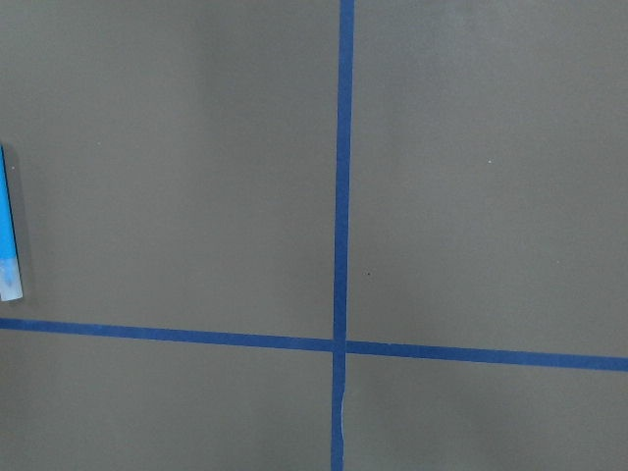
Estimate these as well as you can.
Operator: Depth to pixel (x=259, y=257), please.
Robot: 0.347 m
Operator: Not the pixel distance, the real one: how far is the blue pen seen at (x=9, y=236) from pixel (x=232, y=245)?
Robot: 0.189 m
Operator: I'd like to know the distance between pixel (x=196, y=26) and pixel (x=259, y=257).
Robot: 0.177 m
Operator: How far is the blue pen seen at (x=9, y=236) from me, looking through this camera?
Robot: 0.372 m
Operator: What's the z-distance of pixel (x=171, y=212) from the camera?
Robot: 0.354 m
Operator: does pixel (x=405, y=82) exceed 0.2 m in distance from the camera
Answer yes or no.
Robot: Yes
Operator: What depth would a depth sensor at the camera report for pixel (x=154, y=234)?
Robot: 0.359 m
